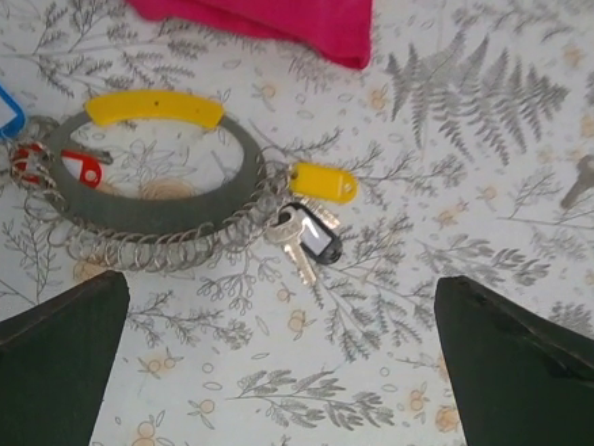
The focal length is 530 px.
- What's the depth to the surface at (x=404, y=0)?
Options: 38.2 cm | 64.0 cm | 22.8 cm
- 38.2 cm
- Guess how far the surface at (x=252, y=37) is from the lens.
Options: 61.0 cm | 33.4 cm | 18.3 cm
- 33.4 cm
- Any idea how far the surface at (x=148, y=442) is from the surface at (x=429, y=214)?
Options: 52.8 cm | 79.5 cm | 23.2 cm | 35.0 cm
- 23.2 cm
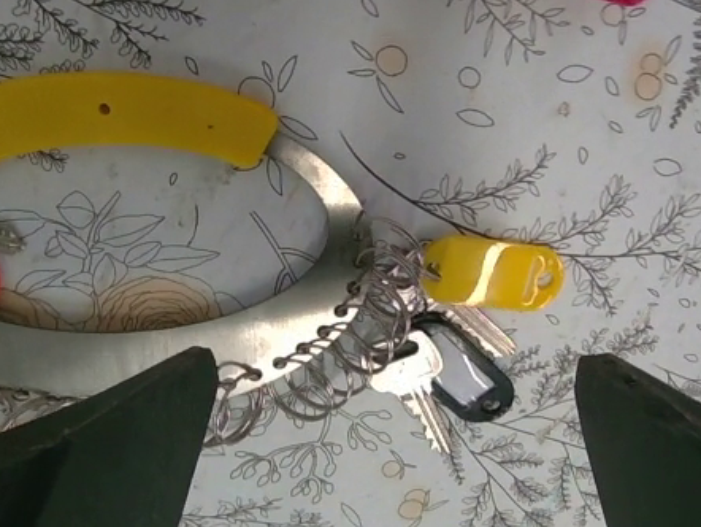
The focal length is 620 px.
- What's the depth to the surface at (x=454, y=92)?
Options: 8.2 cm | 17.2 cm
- 17.2 cm
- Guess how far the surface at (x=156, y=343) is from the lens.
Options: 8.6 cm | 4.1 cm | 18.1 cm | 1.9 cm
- 18.1 cm
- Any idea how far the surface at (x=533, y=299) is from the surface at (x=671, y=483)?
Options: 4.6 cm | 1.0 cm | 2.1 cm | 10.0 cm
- 10.0 cm
